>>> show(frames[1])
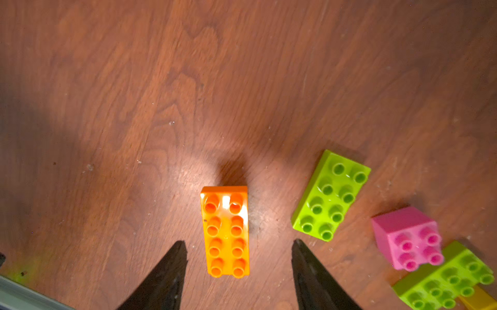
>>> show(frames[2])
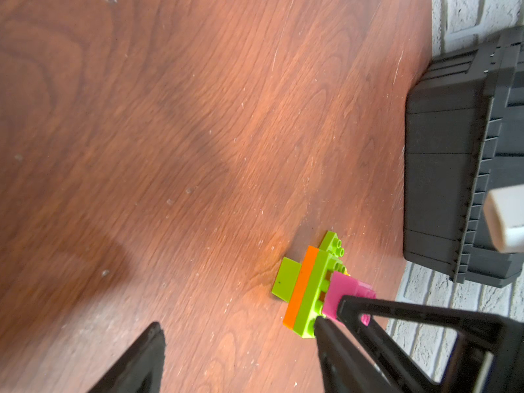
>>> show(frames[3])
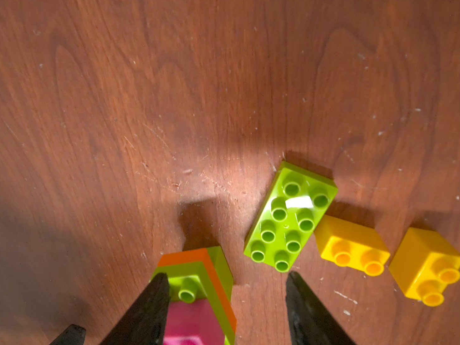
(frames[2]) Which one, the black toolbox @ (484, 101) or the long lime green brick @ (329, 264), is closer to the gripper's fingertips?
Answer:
the long lime green brick
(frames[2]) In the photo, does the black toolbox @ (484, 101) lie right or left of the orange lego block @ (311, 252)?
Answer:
right
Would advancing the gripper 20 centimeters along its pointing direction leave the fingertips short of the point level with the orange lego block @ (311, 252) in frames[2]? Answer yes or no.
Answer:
no
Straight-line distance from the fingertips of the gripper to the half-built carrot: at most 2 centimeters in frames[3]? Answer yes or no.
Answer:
no
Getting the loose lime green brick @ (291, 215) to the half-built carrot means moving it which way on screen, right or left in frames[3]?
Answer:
left
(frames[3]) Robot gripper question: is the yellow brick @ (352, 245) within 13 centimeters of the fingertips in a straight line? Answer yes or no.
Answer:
yes
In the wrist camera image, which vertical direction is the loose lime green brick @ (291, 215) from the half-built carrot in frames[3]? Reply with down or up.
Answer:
up
